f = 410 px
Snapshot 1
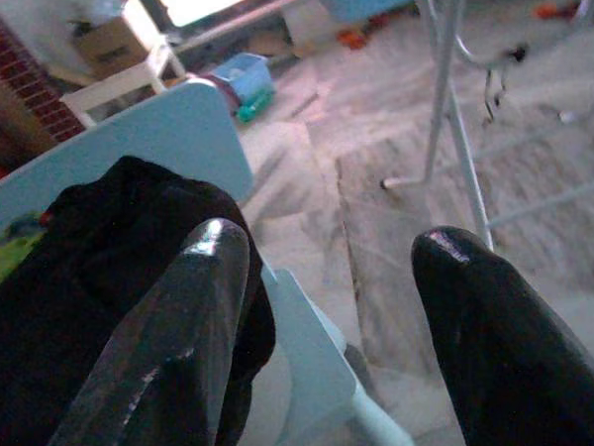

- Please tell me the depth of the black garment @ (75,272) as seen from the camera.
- 30.3 cm.
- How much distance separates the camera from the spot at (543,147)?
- 109.0 cm.
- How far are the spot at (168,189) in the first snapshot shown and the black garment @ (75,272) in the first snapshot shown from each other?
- 9.4 cm.
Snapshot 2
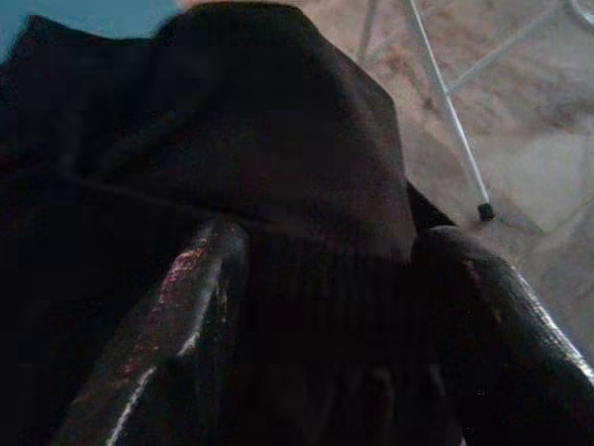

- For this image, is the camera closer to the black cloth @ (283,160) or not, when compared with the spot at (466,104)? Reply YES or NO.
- YES.
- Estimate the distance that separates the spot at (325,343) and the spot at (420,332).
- 2.3 cm.
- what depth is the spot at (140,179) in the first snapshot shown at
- 39.9 cm.
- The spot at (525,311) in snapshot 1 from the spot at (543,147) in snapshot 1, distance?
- 123.3 cm.
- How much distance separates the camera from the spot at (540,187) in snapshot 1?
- 99.6 cm.
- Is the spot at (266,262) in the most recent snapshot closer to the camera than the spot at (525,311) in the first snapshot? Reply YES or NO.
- NO.
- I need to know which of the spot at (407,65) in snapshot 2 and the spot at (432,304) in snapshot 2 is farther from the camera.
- The spot at (407,65) in snapshot 2.
